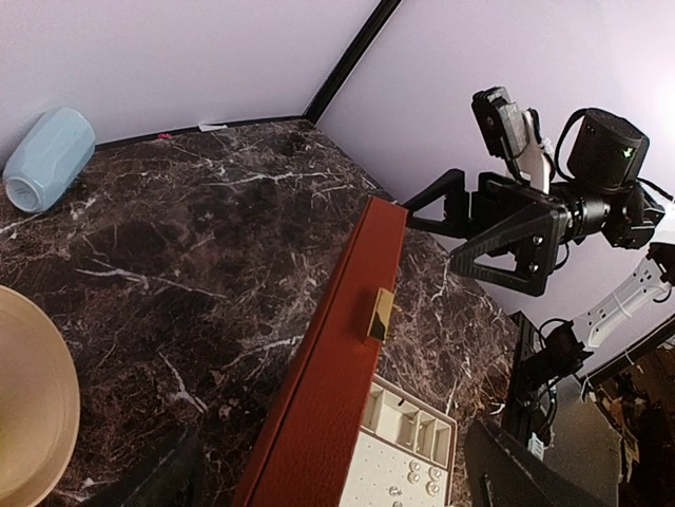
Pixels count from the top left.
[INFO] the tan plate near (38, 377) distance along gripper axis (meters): 0.10
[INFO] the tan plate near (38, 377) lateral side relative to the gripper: left
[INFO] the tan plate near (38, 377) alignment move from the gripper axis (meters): left by 0.24, then down by 0.09
